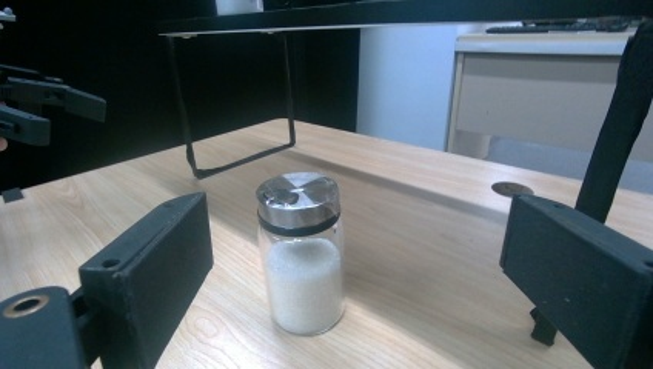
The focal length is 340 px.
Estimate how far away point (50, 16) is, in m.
0.871
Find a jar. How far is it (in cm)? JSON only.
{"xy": [299, 254], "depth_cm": 28.8}
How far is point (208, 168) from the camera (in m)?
0.750
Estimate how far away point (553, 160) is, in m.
1.936
